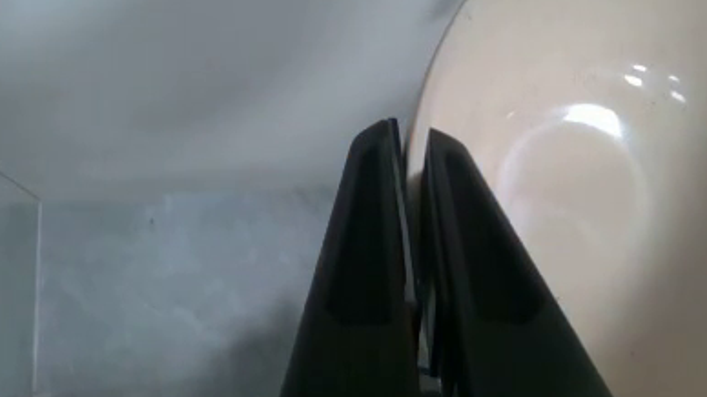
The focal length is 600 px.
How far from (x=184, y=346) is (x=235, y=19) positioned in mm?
527

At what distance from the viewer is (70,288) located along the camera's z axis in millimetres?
726

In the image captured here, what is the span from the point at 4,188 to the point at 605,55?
22.82 inches

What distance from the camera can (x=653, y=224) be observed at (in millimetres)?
180

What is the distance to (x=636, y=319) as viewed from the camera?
0.178 metres

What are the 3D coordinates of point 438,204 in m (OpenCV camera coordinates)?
(0.014, 0.001, 0.098)

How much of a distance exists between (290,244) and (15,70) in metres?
0.479

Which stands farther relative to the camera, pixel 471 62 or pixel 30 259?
pixel 30 259

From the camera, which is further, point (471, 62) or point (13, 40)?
point (13, 40)

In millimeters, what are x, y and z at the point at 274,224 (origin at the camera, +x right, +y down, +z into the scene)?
(-105, 34, 792)

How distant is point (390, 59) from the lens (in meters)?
0.399

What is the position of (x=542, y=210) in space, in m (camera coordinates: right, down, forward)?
(0.055, 0.003, 0.173)

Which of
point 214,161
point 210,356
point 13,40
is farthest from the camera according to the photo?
point 210,356

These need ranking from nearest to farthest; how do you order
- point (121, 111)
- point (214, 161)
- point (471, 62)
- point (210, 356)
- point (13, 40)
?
point (471, 62) → point (13, 40) → point (121, 111) → point (214, 161) → point (210, 356)

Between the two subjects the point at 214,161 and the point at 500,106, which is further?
the point at 214,161

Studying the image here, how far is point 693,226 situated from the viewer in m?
0.177

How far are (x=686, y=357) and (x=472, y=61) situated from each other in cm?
10.9

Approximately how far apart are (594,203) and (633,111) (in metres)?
0.029

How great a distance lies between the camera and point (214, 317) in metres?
0.758

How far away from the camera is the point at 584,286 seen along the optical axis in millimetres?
178

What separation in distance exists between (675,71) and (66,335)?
73.2 centimetres

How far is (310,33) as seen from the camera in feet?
1.149

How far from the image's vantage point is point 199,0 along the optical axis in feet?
0.996
